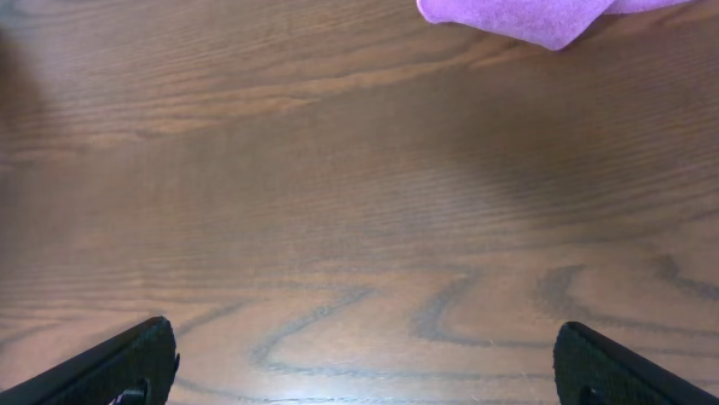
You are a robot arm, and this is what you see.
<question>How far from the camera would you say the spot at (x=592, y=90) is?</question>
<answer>311 mm.</answer>
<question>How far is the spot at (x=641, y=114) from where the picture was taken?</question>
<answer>297 mm.</answer>
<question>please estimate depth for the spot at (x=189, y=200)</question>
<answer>377 mm.</answer>
